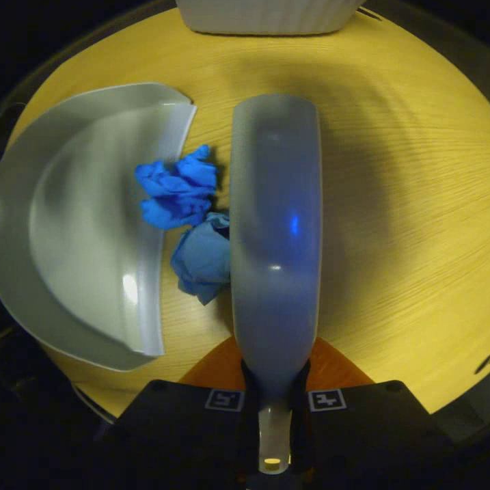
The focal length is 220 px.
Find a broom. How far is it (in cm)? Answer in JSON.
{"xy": [275, 223], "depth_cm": 7.2}
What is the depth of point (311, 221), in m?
0.076
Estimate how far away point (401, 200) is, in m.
0.124
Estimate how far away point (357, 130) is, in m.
0.115
